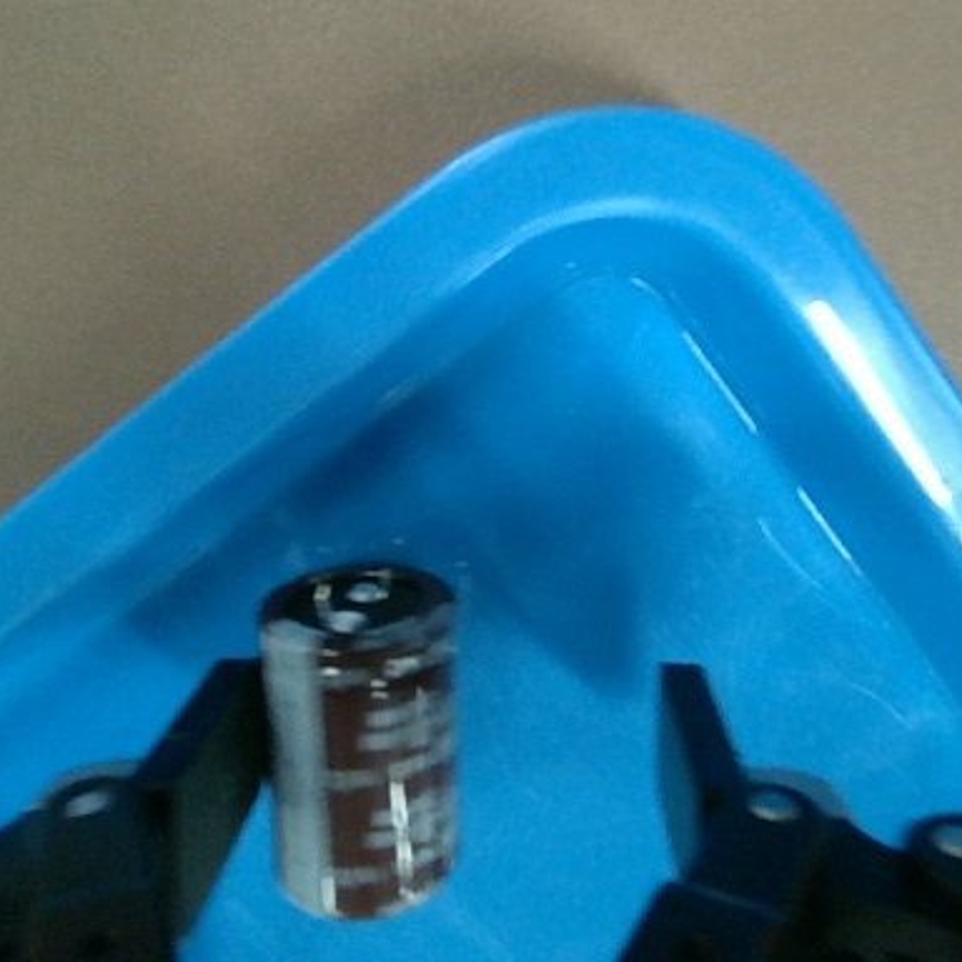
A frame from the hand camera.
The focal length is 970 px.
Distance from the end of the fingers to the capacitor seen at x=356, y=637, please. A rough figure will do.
Distance is 4 centimetres.

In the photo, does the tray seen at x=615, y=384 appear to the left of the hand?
No.

